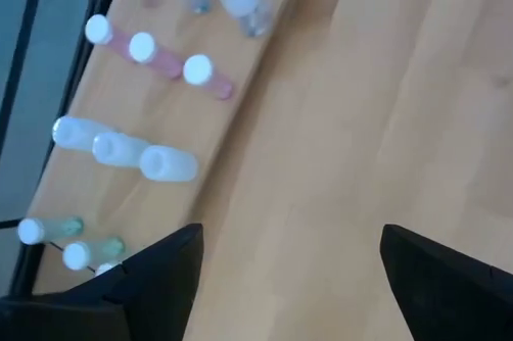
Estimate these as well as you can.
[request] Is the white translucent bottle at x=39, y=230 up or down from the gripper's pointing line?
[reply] down
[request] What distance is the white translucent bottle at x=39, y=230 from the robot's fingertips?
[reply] 32.6cm
